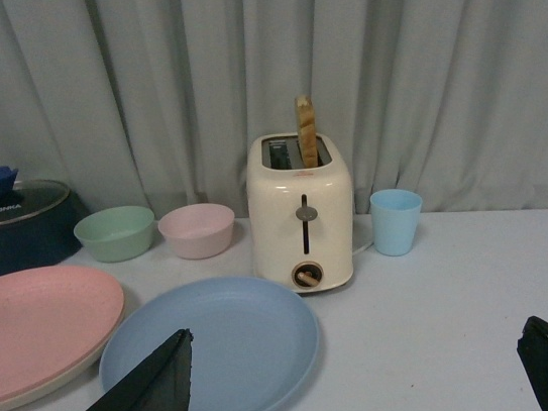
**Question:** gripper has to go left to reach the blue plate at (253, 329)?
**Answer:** yes

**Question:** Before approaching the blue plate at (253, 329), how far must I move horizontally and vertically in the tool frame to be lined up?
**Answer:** left 7.2 cm, then down 26.0 cm

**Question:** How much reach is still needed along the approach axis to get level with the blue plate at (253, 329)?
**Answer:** 28.5 cm

